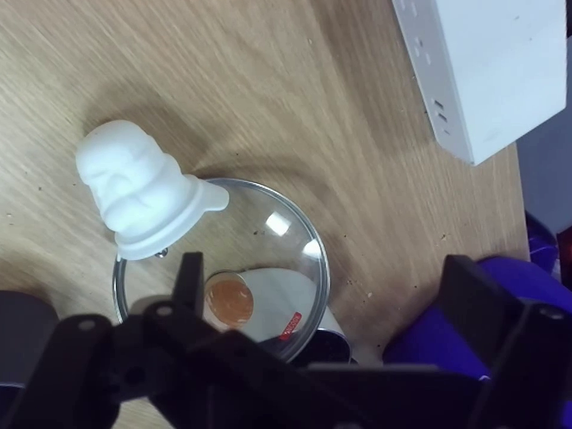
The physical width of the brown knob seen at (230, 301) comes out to 3cm.
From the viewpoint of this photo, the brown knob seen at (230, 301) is 30cm away.
